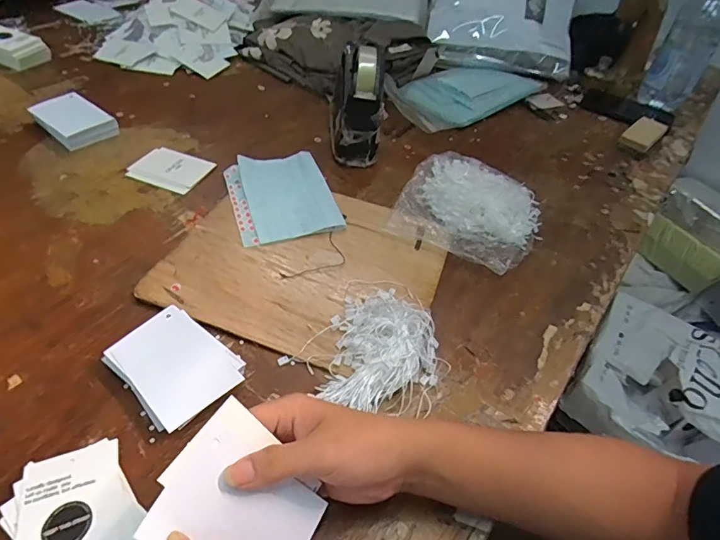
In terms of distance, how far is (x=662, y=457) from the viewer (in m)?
0.341

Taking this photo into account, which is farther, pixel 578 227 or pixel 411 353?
pixel 578 227

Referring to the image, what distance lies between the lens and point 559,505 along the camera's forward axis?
308 mm

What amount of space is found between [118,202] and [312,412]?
412 mm

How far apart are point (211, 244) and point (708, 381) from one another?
0.759 metres

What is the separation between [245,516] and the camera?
0.908 feet

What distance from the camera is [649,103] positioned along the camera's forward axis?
2.804ft

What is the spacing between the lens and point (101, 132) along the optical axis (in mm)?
632

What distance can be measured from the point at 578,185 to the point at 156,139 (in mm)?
619

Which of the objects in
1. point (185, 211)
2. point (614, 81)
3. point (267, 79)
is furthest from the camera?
point (614, 81)

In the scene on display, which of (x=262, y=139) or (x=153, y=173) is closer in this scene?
(x=153, y=173)

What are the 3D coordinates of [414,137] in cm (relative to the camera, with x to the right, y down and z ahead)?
(8.6, -21.1, 71.4)

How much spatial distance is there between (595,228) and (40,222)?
68.7cm

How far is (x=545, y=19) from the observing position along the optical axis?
900 millimetres

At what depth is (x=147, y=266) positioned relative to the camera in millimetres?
483

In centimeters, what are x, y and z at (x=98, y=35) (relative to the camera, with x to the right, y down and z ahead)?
(-49.4, -44.3, 84.6)

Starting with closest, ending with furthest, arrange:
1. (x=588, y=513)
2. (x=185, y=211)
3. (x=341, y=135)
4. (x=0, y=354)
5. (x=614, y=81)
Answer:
(x=588, y=513) → (x=0, y=354) → (x=185, y=211) → (x=341, y=135) → (x=614, y=81)

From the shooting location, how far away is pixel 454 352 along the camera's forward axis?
0.442 m

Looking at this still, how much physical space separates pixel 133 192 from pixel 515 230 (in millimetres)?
480

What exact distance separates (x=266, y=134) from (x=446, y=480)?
1.813ft

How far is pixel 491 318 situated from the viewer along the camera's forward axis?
0.479 m

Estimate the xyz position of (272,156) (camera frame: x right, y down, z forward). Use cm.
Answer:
(-12.4, -16.1, 63.7)
